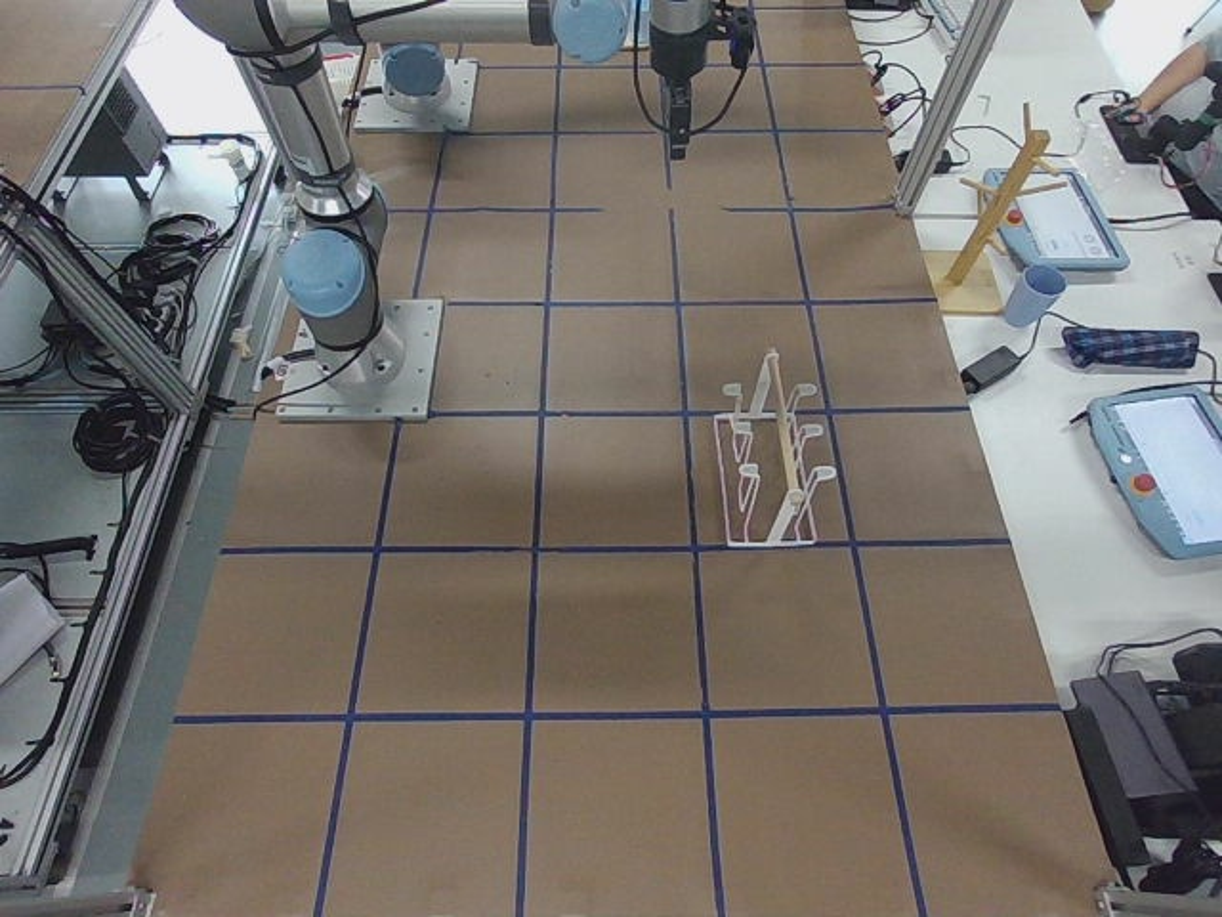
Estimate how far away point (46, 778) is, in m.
1.504
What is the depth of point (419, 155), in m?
1.500
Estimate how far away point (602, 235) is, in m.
1.388
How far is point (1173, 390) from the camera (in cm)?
124.7
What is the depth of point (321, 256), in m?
1.032
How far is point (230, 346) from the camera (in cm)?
222.6
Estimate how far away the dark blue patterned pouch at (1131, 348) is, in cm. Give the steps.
Endpoints: (1067, 347), (1195, 350)
Actual size ≈ 22.8 cm
Apparent size = √((1195 - 1067)² + (350 - 347)²) = 128 px
Focal length ≈ 700 px
Distance = focal length × actual size / apparent size = 700 × 22.8 / 128 = 124.7 cm
